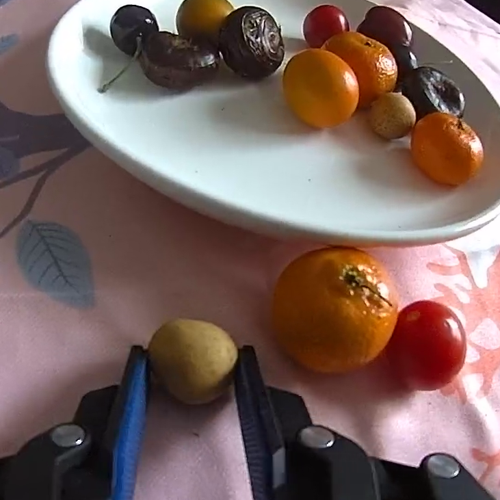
If the camera were centred on the red tomato near column 427, row 345 and should pan to centre the small tan round fruit near column 191, row 361, which pan direction would be an error, right or left?
right
Does a tool sliding straight from the red tomato near column 427, row 345 to the small tan round fruit near column 191, row 361 move toward the image's left edge?
yes
